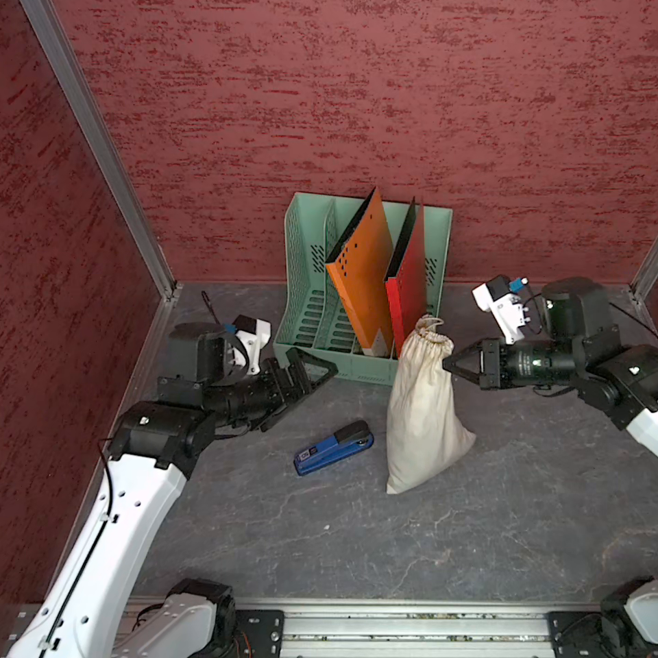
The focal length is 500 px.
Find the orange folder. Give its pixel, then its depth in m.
(362, 261), 0.933 m
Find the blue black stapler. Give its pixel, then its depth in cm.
(355, 437), 94.8 cm
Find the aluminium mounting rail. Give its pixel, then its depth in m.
(308, 637), 0.770 m
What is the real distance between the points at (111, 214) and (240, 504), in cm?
64.9
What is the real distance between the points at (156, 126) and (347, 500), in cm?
79.2
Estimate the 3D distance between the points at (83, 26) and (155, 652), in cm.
92.9
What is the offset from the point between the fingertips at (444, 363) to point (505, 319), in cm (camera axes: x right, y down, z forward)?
7.1, -6.1, -5.8
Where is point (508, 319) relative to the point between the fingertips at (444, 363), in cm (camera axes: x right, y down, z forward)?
7.6, -6.1, -5.5
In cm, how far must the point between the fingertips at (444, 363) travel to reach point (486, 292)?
11.7
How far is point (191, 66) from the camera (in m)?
0.864
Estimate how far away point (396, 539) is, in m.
0.854
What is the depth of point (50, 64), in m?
0.835
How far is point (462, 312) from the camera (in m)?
1.190
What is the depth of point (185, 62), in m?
0.862
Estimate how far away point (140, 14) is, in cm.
80.3
